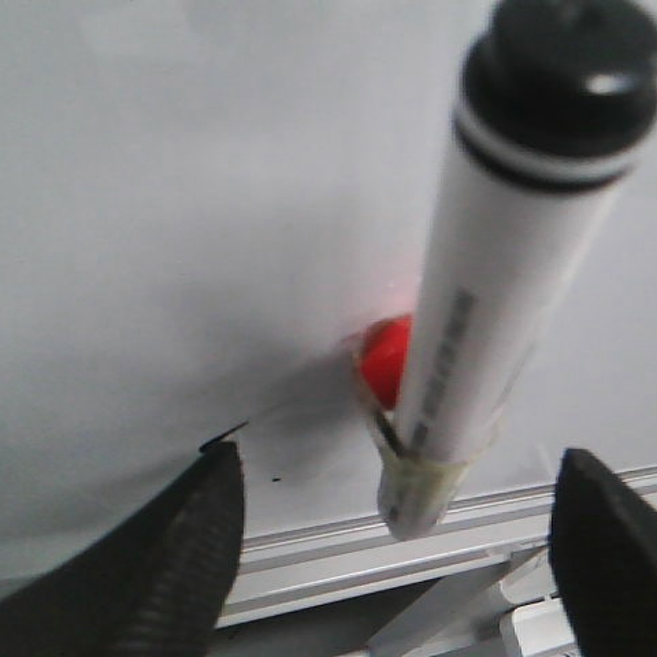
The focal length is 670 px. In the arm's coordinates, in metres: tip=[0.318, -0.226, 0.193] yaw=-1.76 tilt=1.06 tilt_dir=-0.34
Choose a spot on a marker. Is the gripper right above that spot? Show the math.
Marker: at (557, 106)
Spot straight below the gripper: (401, 493)
Offset right in the picture ≈ -0.015 m (measured parallel to the ground, though from here the point appears right of the landing spot)
Offset up in the picture ≈ -0.007 m (measured parallel to the ground, though from here the point appears above the landing spot)
Picture right, in the arm's axes = (cos(yaw), sin(yaw)) = (cos(-1.76), sin(-1.76)) = (-0.188, -0.982)
Picture up, in the arm's axes = (-sin(yaw), cos(yaw)) = (0.982, -0.188)
Move = offset right × picture right + offset up × picture up = -0.015 × (-0.188, -0.982) + (-0.007) × (0.982, -0.188) = (-0.004, 0.016) m
Target = tip + move = (0.318, -0.226) + (-0.004, 0.016) = (0.314, -0.210) m
Distance to move = √((-0.004)² + 0.016²) = 0.016 m
Lined up (within 0.02 m)? 0.016 < 0.02, so yes
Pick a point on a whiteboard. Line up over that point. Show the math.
Whiteboard: at (201, 177)
Spot straight below the gripper: (401, 493)
Offset right in the picture ≈ -0.041 m
Offset up in the picture ≈ 0.012 m
Picture right, in the arm's axes = (cos(yaw), sin(yaw)) = (cos(-1.76), sin(-1.76)) = (-0.188, -0.982)
Picture up, in the arm's axes = (-sin(yaw), cos(yaw)) = (0.982, -0.188)
Move = offset right × picture right + offset up × picture up = -0.041 × (-0.188, -0.982) + 0.012 × (0.982, -0.188) = (0.019, 0.038) m
Target = tip + move = (0.318, -0.226) + (0.019, 0.038) = (0.337, -0.188) m
Distance to move = √(0.019² + 0.038²) = 0.042 m
Already lined up (within 0.02 m)? 0.042 ≥ 0.02, so no
